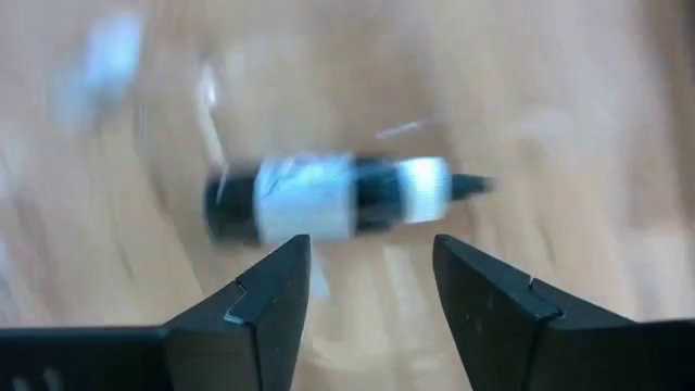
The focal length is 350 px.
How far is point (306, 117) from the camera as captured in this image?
0.18 metres

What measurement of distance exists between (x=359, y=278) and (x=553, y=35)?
0.512 feet

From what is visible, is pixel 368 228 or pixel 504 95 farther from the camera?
pixel 504 95

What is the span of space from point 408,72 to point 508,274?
12.6 centimetres

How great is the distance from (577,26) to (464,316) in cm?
16.7

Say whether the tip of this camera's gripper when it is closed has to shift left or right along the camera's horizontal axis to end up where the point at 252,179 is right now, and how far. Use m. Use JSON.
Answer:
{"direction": "left", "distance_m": 0.049}

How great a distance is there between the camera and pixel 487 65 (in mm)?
175

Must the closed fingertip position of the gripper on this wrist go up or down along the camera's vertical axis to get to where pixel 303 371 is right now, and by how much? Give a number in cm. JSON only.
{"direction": "down", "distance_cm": 7.6}

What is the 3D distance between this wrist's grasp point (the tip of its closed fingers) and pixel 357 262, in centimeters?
7.6

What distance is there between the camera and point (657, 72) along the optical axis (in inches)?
6.92

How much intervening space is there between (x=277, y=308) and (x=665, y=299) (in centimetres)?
21.9

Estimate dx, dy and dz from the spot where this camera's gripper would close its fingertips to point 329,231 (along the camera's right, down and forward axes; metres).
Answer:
(-0.018, -0.003, 0.041)

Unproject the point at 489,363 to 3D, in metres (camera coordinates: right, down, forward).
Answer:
(0.030, 0.036, 0.075)

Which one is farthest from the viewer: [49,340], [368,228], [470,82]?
[470,82]

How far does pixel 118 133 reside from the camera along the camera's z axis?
0.18 meters

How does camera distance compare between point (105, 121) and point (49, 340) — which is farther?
point (105, 121)

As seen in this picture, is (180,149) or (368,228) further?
(180,149)

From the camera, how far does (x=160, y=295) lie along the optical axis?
0.18 metres

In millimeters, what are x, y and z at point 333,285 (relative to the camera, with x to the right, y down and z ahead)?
(-7, 47, 185)

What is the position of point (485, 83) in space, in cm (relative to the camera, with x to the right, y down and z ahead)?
(7.0, -5.6, 17.6)

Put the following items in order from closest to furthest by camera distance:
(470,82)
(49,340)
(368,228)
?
1. (49,340)
2. (368,228)
3. (470,82)

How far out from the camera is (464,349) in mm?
86

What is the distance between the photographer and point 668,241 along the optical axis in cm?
18.4

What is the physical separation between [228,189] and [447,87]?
0.12 metres

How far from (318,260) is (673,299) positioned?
190 mm

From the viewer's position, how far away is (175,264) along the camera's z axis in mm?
183

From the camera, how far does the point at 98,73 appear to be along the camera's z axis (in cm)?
17.4
